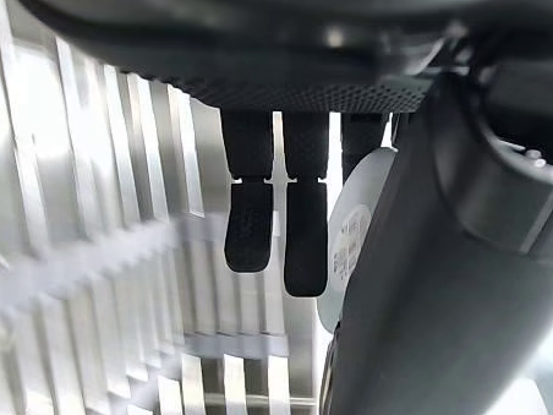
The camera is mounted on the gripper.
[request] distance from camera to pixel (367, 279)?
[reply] 6.3 centimeters
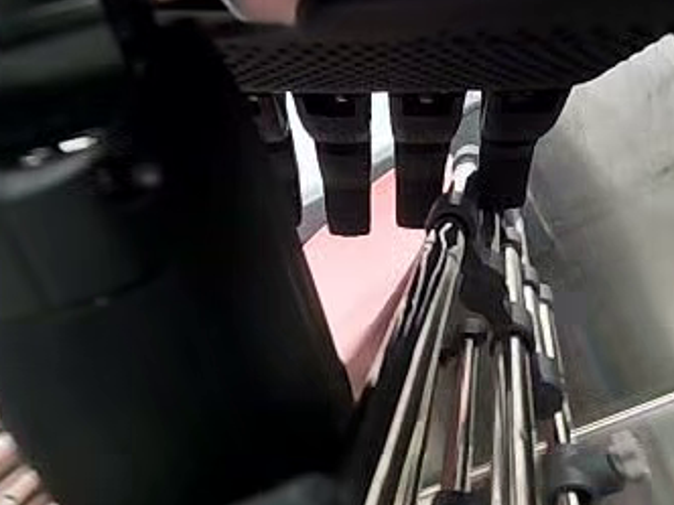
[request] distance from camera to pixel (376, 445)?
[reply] 6.4 centimeters
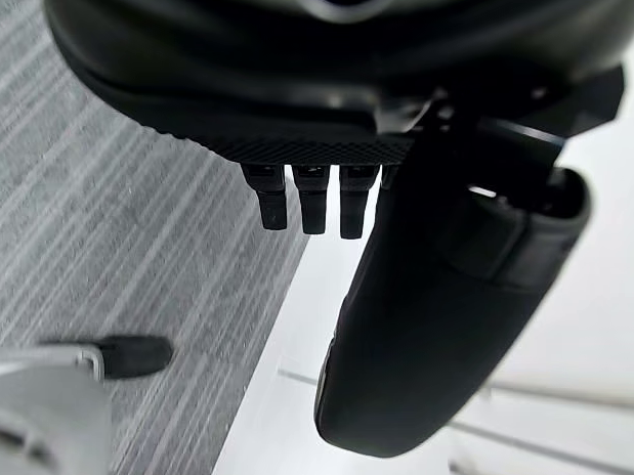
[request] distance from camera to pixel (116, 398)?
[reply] 50.4 centimeters
